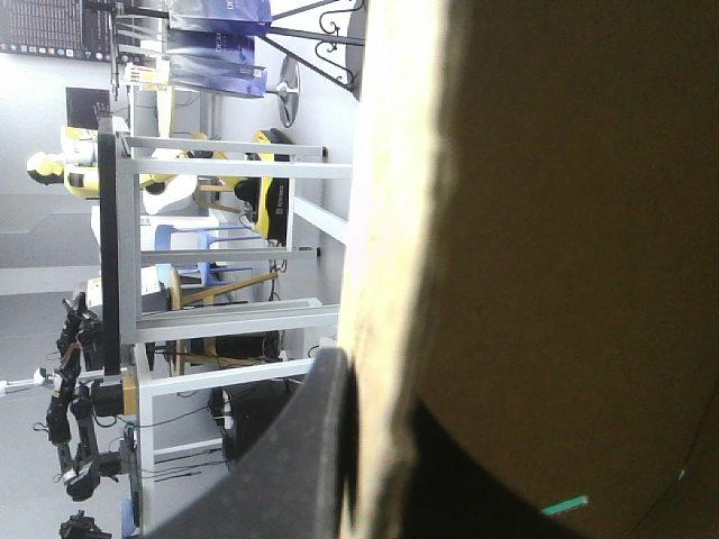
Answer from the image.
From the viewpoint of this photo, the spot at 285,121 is 387 centimeters away.
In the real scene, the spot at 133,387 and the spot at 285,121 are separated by 224 centimeters, point to point.
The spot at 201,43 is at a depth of 253 centimeters.
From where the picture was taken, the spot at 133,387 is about 216 centimeters away.
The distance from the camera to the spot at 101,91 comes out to 516 centimeters.
